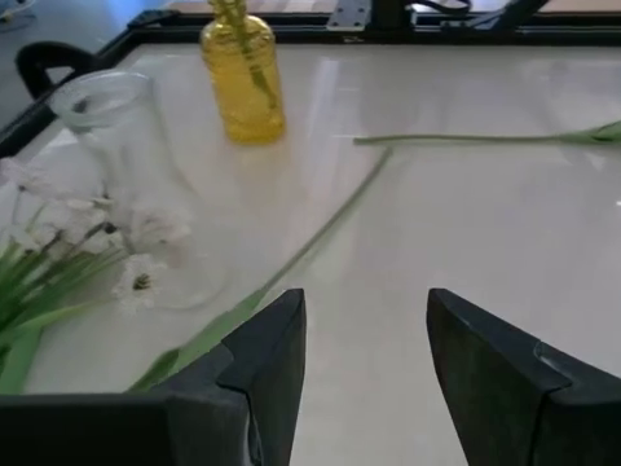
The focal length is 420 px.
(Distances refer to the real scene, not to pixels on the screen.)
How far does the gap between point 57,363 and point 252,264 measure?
0.135 metres

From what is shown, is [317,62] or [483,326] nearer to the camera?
[483,326]

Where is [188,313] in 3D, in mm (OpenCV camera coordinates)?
(-80, 53, 279)

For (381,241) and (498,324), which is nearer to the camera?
(498,324)

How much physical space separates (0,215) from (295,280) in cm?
26.9

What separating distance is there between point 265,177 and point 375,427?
228 millimetres

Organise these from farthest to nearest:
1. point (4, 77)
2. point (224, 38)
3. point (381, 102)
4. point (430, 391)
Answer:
point (4, 77)
point (381, 102)
point (224, 38)
point (430, 391)

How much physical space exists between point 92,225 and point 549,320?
0.987 feet

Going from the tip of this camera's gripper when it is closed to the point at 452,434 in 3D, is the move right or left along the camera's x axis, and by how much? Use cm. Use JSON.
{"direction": "right", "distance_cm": 5.9}

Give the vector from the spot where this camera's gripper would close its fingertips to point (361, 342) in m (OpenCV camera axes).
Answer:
(0.017, 0.046, 0.145)

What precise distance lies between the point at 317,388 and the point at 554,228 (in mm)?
209

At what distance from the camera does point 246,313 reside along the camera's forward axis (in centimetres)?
27.3

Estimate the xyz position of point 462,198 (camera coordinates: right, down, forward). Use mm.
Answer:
(122, -28, 333)

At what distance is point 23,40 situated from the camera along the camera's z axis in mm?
2651

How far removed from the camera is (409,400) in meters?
0.226

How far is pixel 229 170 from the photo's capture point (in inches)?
15.14

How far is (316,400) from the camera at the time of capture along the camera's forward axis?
23.1 centimetres

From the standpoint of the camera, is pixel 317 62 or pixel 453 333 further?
pixel 317 62

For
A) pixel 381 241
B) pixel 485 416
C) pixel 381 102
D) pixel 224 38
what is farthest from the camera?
pixel 381 102

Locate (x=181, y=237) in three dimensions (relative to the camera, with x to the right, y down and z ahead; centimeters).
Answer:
(-9.4, 0.3, 31.1)

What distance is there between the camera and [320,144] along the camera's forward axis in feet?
1.315

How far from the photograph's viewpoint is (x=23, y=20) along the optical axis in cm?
291.0

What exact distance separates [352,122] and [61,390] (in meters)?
0.328

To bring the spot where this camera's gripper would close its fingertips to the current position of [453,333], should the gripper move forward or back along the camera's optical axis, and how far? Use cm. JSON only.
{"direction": "back", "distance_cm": 2.2}

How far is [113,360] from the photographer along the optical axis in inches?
10.23

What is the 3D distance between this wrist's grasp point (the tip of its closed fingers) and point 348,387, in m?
0.142

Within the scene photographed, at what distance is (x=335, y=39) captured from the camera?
550 mm
